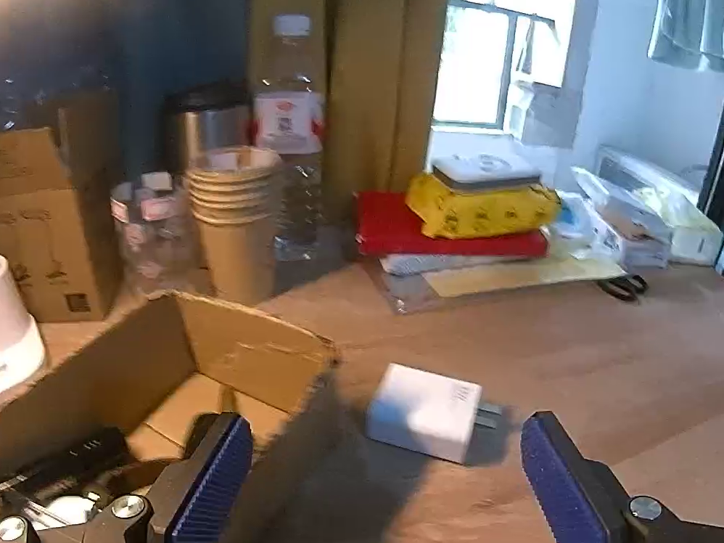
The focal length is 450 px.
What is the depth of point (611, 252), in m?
0.440
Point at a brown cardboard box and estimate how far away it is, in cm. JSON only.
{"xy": [31, 193], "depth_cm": 24.8}
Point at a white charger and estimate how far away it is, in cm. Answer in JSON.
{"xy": [422, 412], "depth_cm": 24.0}
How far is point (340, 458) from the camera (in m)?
0.241
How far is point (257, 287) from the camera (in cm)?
35.3
